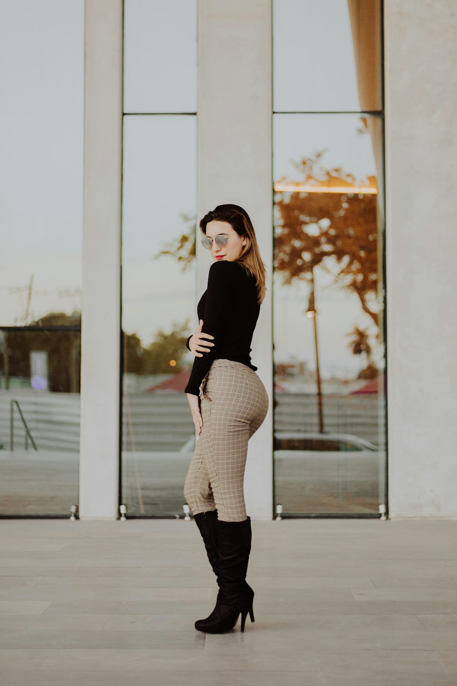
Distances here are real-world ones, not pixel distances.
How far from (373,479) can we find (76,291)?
9.71 feet

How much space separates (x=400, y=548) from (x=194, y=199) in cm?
326

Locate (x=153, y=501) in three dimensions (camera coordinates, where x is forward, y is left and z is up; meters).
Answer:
(6.12, 0.63, -1.33)

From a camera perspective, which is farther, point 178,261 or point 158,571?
point 178,261

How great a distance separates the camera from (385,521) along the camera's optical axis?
5.92 meters

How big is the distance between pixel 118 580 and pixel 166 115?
396 cm

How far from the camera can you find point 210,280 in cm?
306

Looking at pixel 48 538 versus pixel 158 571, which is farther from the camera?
pixel 48 538

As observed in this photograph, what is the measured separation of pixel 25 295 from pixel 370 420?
10.2 feet

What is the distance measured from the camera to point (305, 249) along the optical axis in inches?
246

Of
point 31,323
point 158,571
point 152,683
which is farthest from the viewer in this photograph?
point 31,323

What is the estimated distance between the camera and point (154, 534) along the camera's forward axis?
5386 millimetres

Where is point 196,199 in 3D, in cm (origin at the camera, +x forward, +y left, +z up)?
(623, 27, 122)

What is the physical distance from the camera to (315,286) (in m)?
6.24

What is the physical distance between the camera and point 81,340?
609cm

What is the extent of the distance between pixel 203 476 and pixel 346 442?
3301 millimetres

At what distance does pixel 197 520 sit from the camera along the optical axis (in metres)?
3.10

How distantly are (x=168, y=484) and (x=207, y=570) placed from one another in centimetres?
200

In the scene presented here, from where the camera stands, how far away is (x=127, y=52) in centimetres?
624

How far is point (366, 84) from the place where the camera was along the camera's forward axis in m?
6.27

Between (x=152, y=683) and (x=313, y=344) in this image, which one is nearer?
(x=152, y=683)

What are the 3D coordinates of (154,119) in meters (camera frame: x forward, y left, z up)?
(6.26, 0.64, 1.91)

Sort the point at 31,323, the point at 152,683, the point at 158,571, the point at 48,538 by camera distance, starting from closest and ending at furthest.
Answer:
the point at 152,683 → the point at 158,571 → the point at 48,538 → the point at 31,323
